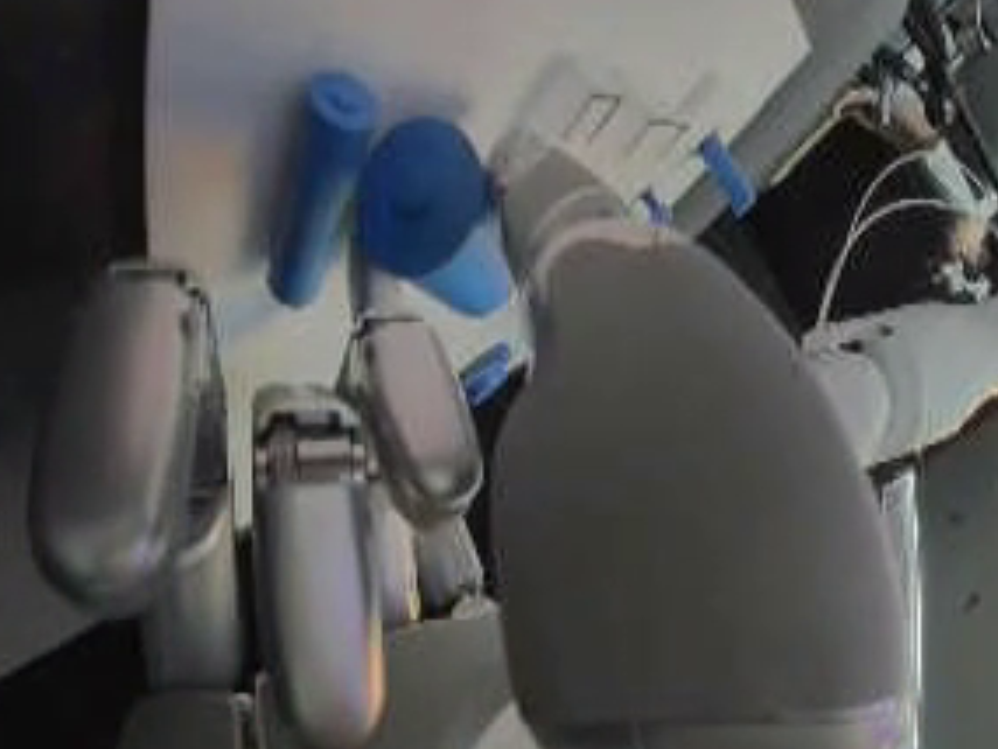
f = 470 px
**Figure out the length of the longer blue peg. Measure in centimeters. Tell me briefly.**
4.7 centimetres or so.

